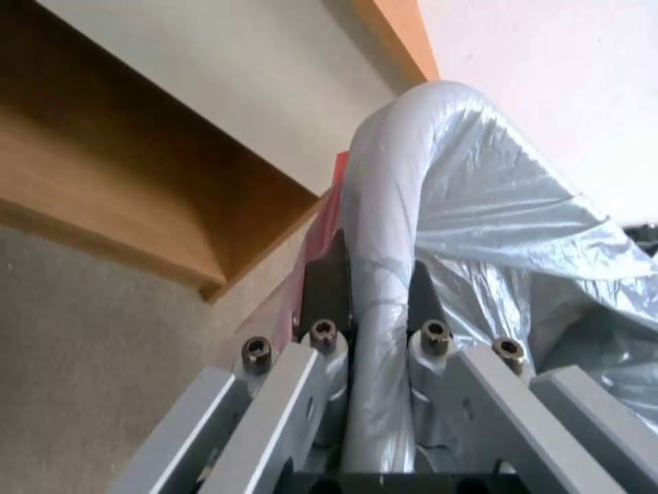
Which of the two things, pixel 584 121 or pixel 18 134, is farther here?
pixel 584 121

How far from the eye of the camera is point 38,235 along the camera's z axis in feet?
1.355

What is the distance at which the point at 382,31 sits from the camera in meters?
0.242

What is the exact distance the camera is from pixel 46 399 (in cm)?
37.9

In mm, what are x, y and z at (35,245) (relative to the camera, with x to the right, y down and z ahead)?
(-367, -3, 413)

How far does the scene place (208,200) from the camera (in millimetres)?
552

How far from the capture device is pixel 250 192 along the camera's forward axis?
54.1 cm

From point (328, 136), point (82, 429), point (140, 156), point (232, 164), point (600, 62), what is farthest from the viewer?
point (600, 62)

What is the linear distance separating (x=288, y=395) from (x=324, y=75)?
0.245m

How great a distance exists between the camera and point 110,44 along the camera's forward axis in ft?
0.821

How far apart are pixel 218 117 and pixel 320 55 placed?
4.18 inches

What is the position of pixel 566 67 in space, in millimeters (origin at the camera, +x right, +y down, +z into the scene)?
(564, -322, 787)

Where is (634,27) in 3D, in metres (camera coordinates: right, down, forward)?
(0.674, -0.366, 0.733)

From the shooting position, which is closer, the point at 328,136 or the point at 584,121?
the point at 328,136

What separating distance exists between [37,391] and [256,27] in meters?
0.392

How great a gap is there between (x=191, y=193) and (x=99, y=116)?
14.3cm

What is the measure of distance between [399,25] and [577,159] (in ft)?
3.455

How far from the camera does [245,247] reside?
511 mm

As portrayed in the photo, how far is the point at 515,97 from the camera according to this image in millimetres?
836

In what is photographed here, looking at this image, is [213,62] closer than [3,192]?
Yes

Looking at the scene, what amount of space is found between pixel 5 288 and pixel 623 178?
4.821 feet

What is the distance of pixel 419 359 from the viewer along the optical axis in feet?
0.304

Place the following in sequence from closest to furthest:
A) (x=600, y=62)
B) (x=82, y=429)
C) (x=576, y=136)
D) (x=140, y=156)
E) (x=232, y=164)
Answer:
(x=82, y=429) < (x=140, y=156) < (x=232, y=164) < (x=600, y=62) < (x=576, y=136)
